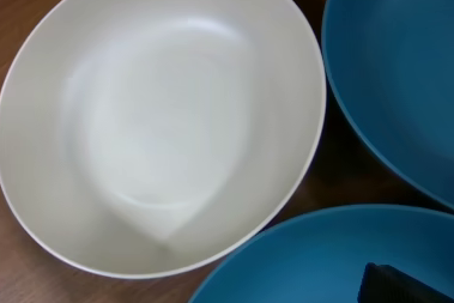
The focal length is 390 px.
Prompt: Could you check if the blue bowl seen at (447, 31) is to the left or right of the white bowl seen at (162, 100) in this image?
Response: Right

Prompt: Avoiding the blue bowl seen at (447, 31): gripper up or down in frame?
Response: Down

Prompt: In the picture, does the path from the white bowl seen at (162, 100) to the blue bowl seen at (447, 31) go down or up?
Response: Up

